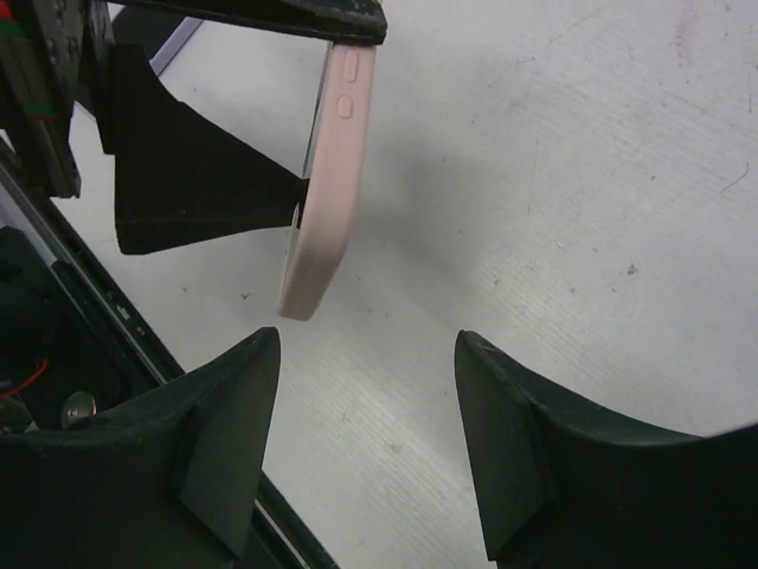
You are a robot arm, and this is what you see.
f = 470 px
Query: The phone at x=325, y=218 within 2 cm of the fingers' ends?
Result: No.
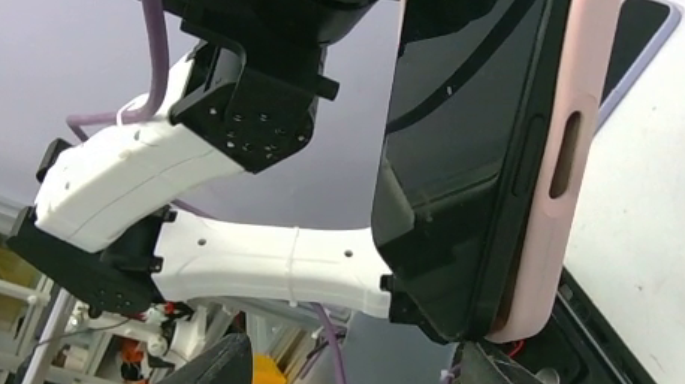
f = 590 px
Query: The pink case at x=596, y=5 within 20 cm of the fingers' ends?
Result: Yes.
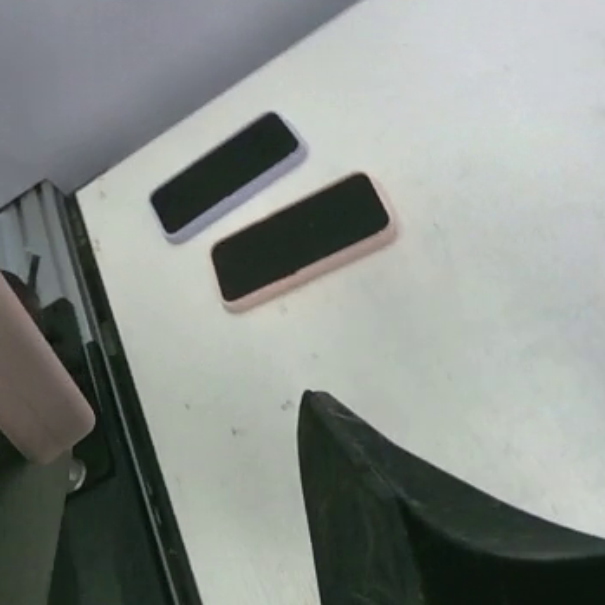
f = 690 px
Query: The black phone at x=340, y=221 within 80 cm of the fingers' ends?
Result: Yes.
